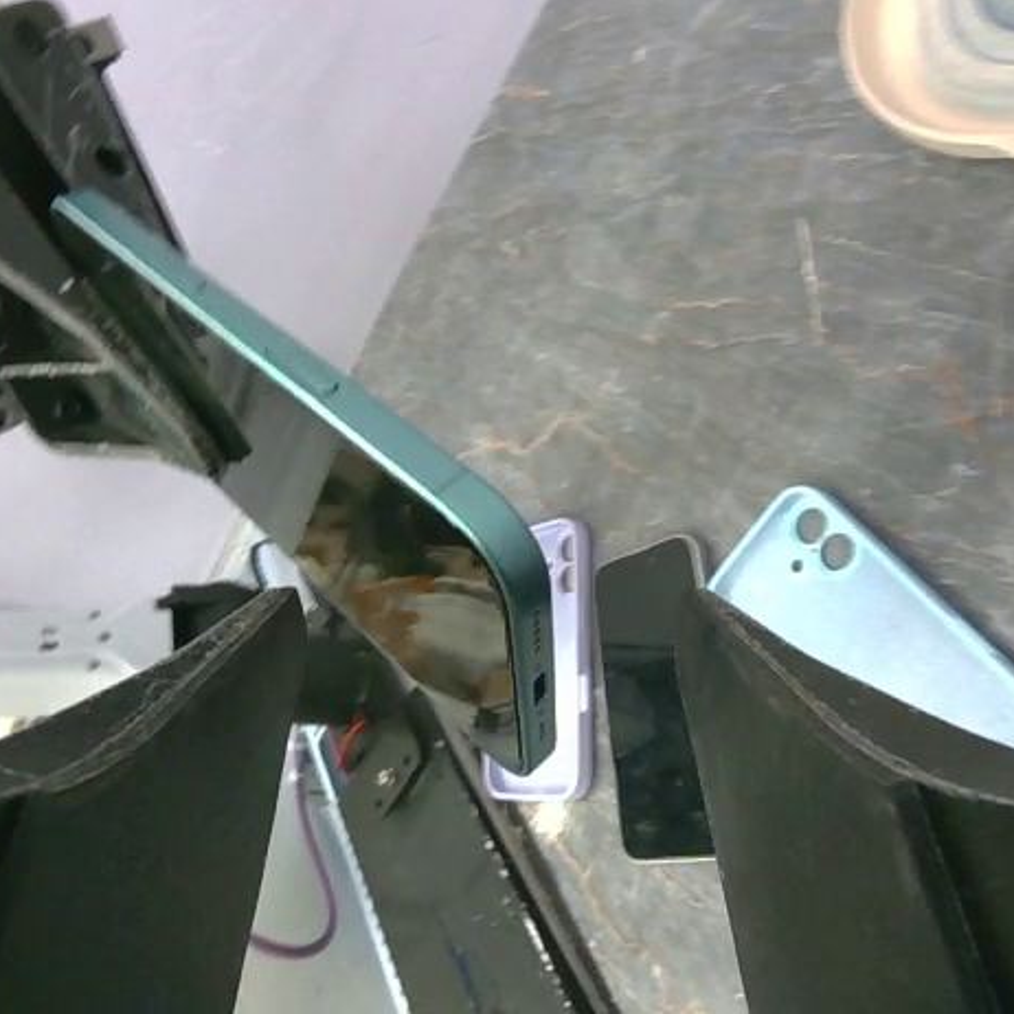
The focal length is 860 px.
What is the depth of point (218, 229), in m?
0.71
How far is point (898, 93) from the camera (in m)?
0.37
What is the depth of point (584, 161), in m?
0.56
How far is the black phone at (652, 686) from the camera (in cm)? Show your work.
Real size ~ 14.5 cm
Opposite edges: (648, 548), (658, 859)
Size in pixels = sqrt((658 - 648)**2 + (859 - 548)**2) = 311 px
Distance = focal length * real size / size in pixels = 860 * 14.5 / 311 = 40.1 cm
